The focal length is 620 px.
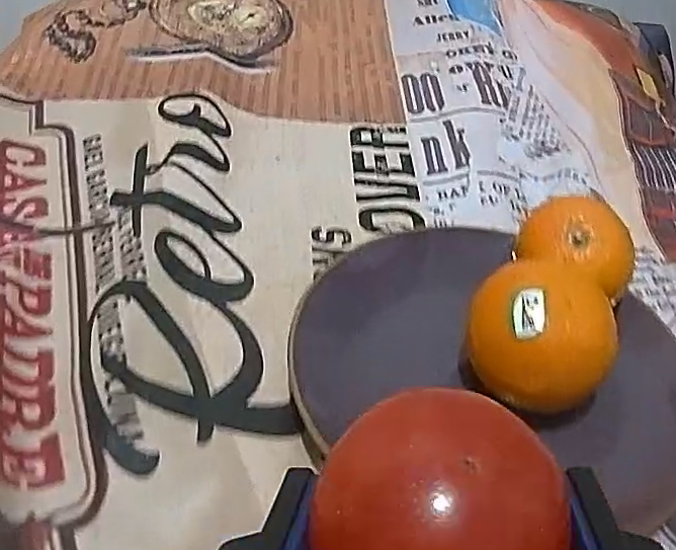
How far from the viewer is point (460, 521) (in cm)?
8.8

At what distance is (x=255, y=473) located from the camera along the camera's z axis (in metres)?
0.23

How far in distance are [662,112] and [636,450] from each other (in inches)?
16.11

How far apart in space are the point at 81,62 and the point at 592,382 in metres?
0.42

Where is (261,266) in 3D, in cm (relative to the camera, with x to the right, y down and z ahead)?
(-4.1, -0.5, 33.1)

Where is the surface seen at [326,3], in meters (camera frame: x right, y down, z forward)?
(-0.019, -0.260, 0.560)

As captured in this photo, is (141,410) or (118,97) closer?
(141,410)

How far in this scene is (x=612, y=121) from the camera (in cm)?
44.8

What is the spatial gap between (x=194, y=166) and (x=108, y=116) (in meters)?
0.10

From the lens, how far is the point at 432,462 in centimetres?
9.4

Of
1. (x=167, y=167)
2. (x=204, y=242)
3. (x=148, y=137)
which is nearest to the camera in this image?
(x=204, y=242)

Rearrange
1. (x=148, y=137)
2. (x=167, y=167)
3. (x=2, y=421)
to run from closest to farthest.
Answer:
(x=2, y=421)
(x=167, y=167)
(x=148, y=137)

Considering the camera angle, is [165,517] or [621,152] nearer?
[165,517]

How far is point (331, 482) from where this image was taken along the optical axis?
0.335 feet

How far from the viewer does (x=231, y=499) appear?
0.23m

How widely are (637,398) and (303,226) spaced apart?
0.20 meters

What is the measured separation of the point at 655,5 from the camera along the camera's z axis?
1.40m

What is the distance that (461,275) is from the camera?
31.7cm

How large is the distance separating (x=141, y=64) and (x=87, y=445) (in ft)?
1.01

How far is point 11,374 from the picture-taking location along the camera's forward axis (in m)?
0.26

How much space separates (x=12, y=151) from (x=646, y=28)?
139.5 centimetres

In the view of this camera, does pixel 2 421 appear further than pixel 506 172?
No

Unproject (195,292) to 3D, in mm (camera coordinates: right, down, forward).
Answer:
(-73, 8, 312)
